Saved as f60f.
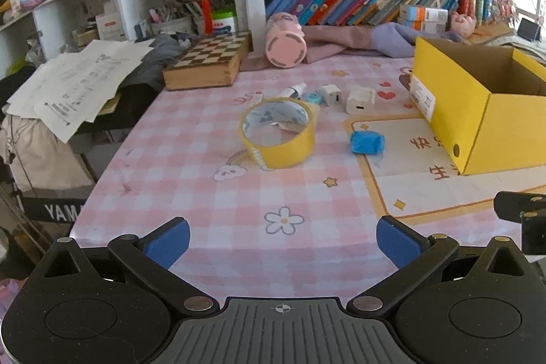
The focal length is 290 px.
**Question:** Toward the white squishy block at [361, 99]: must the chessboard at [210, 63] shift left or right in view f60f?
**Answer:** right

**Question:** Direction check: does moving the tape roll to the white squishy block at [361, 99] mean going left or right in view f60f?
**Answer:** right

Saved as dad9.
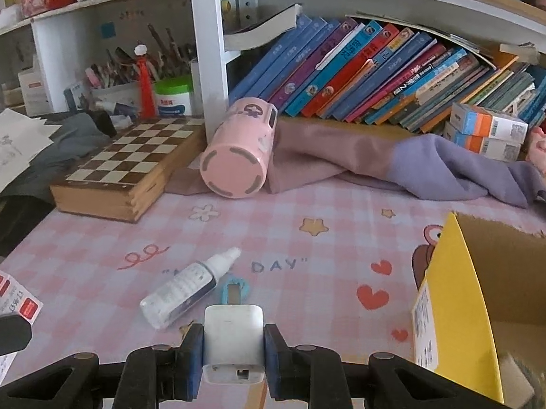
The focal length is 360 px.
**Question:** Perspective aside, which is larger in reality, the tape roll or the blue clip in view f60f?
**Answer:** the tape roll

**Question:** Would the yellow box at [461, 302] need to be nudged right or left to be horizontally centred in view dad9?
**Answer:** left

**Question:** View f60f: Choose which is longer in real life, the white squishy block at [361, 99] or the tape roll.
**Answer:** the tape roll

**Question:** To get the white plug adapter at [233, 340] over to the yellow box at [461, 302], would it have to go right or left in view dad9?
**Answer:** right

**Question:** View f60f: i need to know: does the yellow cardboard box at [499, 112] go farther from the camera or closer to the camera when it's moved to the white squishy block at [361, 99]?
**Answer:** farther

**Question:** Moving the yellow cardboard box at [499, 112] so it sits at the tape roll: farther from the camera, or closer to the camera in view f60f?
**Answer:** farther

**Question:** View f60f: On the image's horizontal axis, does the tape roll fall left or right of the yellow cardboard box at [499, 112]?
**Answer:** left

